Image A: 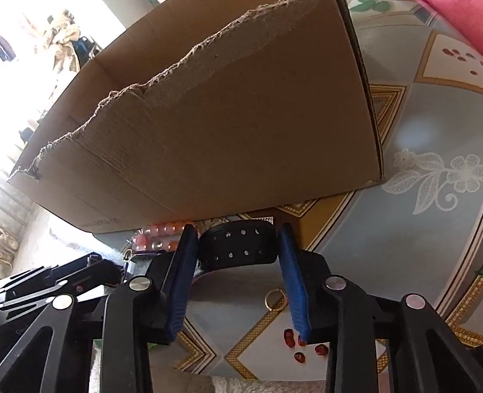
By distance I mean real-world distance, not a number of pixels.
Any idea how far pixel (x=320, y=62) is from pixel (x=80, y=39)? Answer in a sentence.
As the crow flies, pixel (x=320, y=62) to pixel (x=80, y=39) is 244.7 centimetres.

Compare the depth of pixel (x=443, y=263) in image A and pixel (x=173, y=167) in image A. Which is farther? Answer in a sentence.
Seen from the camera, of pixel (x=443, y=263) in image A and pixel (x=173, y=167) in image A the further one is pixel (x=173, y=167) in image A.

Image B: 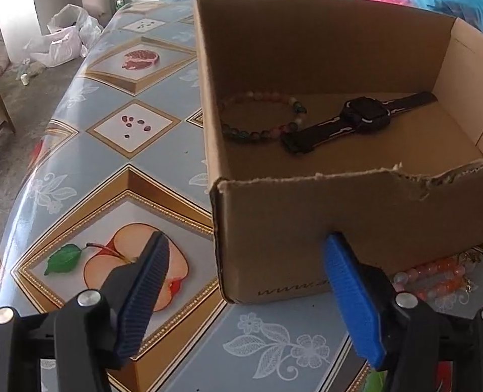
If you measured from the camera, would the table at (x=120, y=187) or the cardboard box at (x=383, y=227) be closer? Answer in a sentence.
Between the cardboard box at (x=383, y=227) and the table at (x=120, y=187), the nearer to the camera turns out to be the cardboard box.

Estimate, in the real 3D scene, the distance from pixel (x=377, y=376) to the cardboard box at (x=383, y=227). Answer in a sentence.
Going straight from pixel (x=377, y=376) to the cardboard box at (x=383, y=227) covers 10.3 centimetres.

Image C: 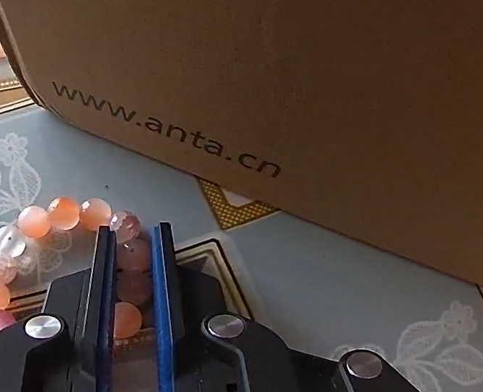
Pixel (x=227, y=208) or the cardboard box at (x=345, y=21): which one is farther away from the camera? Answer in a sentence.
From the camera's viewpoint, the farther of pixel (x=227, y=208) and the cardboard box at (x=345, y=21) is pixel (x=227, y=208).

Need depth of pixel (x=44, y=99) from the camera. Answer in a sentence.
The z-distance from the camera to pixel (x=44, y=99) is 14.1 centimetres.

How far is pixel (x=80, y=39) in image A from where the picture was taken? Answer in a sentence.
Pixel (x=80, y=39) in image A is at a depth of 166.6 centimetres.

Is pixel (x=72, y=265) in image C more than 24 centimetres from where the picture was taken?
no

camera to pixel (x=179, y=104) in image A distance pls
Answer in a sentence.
Looking through the camera, pixel (x=179, y=104) in image A is about 9.1 centimetres away.

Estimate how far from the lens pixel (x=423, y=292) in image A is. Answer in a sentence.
Pixel (x=423, y=292) in image A appears at a camera distance of 8.6 centimetres.

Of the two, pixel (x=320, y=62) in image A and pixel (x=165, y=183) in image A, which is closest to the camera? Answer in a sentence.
Of pixel (x=320, y=62) in image A and pixel (x=165, y=183) in image A, the lower depth value goes to pixel (x=320, y=62) in image A.

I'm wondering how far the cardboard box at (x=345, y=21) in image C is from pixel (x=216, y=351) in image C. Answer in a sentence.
Pixel (x=216, y=351) in image C and the cardboard box at (x=345, y=21) in image C are 6.4 centimetres apart.

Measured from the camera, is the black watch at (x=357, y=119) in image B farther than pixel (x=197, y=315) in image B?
yes

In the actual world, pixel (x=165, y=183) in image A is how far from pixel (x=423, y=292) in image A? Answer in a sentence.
The distance separating pixel (x=165, y=183) in image A and pixel (x=423, y=292) in image A is roughly 13.6 centimetres.

